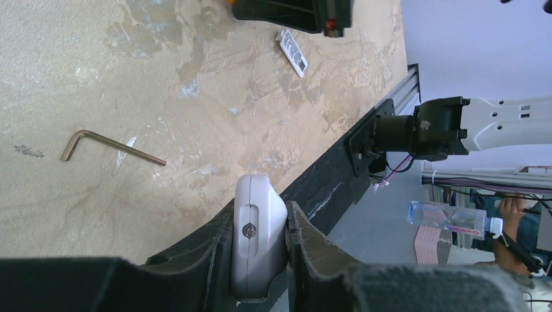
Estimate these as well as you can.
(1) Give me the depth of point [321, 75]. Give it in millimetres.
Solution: 369
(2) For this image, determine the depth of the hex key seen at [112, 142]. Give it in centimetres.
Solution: 18
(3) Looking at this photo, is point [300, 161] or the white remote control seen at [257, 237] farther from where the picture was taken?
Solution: point [300, 161]
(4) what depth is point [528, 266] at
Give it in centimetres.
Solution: 117
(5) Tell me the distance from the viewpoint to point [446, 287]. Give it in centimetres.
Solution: 3
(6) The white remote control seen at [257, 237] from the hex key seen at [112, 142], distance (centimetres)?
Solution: 14
